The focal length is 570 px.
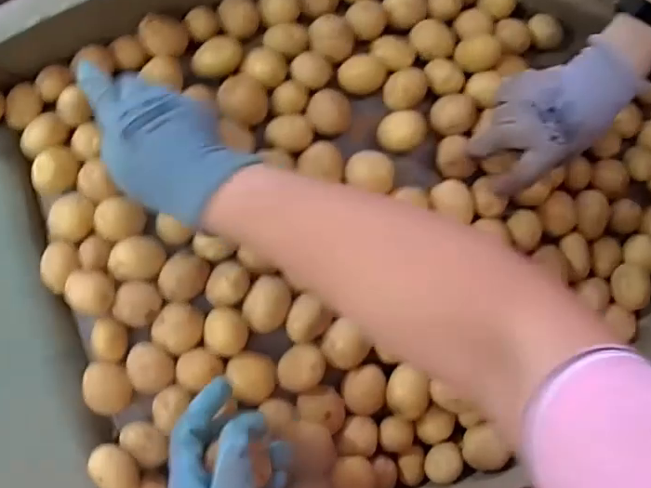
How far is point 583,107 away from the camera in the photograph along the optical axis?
431 mm

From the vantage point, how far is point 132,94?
421 millimetres

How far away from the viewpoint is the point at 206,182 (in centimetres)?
36.9

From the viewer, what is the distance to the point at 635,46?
409mm

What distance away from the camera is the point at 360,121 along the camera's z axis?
0.553m

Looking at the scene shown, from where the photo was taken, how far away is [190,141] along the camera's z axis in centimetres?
38.2

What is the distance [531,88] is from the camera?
45.2 centimetres

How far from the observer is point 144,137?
39.0cm

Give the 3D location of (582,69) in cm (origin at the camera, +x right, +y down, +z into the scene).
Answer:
(21.3, -15.5, 43.2)

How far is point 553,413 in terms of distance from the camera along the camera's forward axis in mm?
235
